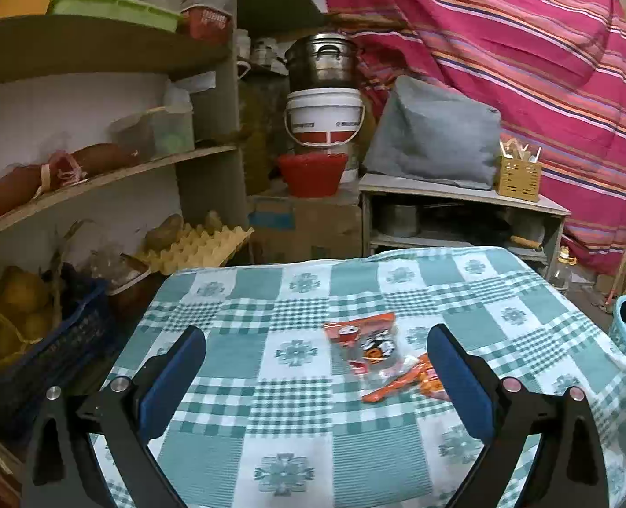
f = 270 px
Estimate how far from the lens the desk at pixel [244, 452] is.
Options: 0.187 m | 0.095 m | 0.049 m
0.187 m
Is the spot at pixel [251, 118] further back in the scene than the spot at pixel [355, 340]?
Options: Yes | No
Yes
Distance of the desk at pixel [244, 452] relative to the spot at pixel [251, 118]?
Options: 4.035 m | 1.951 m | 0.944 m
0.944 m
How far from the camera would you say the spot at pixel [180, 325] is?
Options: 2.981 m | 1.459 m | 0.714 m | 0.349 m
0.349 m
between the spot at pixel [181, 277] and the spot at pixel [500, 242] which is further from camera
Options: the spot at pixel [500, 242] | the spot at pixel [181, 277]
the spot at pixel [500, 242]
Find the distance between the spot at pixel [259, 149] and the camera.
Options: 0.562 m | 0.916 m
0.916 m
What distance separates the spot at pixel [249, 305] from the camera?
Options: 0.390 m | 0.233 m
0.390 m
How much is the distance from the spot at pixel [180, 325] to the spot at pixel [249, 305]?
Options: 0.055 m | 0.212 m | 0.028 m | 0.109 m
0.109 m
